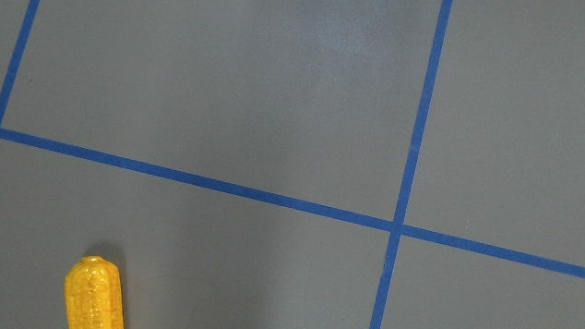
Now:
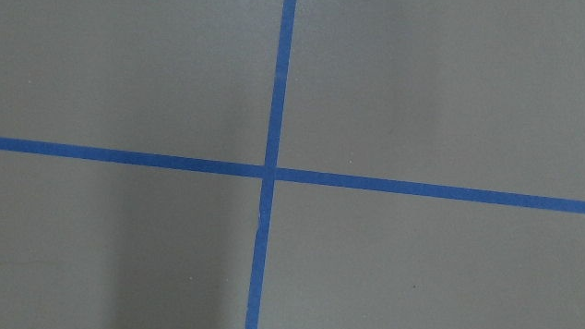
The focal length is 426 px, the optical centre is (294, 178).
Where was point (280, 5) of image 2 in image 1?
[419, 90]
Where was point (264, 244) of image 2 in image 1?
[386, 288]
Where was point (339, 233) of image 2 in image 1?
[450, 286]
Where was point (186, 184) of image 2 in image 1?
[327, 229]
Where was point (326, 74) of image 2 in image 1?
[452, 151]
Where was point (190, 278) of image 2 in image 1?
[321, 309]
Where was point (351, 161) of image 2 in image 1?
[466, 226]
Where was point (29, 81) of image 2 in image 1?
[209, 129]
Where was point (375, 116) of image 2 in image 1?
[490, 191]
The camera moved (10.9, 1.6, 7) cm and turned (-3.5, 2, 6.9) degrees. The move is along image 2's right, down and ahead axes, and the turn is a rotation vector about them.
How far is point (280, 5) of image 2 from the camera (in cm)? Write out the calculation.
Same point in image 1: (419, 90)
Lens distortion: small
With the camera's turn undone = (419, 90) rotated by (3.5, -2, -6.9) degrees = (392, 50)
Disparity in x = 392 - 280 = 112 px
Pixels from centre = 392 - 294 = 98 px
Depth = (focal length * move right - pixels from centre * move ahead) / disparity = (426 * 10.9 - 98 * 7) / 112 = (4643.4 - 686) / 112 = 3957.4 / 112 = 35.3 cm
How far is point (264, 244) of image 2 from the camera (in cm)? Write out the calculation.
Same point in image 1: (386, 288)
Lens distortion: small
With the camera's turn undone = (386, 288) rotated by (3.5, -2, -6.9) degrees = (380, 249)
Disparity in x = 380 - 264 = 116 px
Pixels from centre = 380 - 294 = 86 px
Depth = (focal length * move right - pixels from centre * move ahead) / disparity = (426 * 10.9 - 86 * 7) / 116 = (4643.4 - 602) / 116 = 4041.4 / 116 = 34.8 cm
